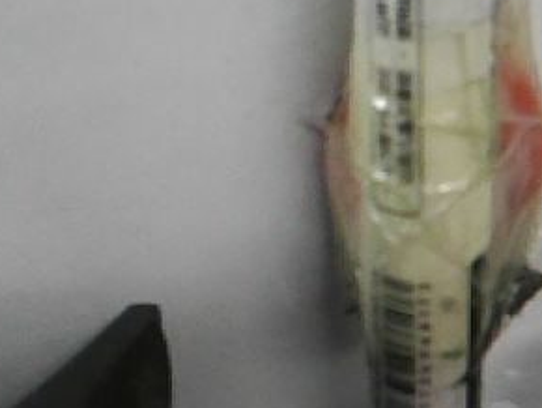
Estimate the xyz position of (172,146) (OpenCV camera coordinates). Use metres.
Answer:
(-0.012, -0.007, 0.119)

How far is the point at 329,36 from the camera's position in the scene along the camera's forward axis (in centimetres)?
11.3

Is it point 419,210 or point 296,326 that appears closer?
point 419,210

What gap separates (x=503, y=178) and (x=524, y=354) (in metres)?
0.041

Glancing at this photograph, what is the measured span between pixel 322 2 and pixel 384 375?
1.78 inches

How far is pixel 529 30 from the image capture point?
0.112 metres

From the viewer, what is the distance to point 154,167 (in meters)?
0.120

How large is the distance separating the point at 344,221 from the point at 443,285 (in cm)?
1.5

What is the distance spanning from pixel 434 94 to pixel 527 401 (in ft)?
0.213

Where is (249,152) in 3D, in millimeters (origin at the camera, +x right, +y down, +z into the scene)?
(-3, -7, 119)

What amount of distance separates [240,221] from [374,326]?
0.025 m

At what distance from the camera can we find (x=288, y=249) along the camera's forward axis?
0.412 feet

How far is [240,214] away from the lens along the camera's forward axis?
4.84 inches

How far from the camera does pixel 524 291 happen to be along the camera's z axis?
0.401ft

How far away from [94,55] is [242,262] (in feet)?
0.110

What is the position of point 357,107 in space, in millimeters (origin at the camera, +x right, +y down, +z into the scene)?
(9, -10, 99)

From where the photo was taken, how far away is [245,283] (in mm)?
127

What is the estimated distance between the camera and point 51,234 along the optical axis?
0.123 metres

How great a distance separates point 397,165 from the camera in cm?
9.7

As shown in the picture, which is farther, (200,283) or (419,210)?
(200,283)
